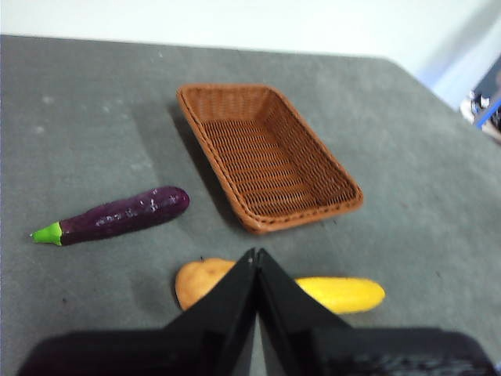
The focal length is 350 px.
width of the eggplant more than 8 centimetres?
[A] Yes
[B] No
B
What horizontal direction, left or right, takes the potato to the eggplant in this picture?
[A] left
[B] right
A
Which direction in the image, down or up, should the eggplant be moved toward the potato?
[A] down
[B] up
A
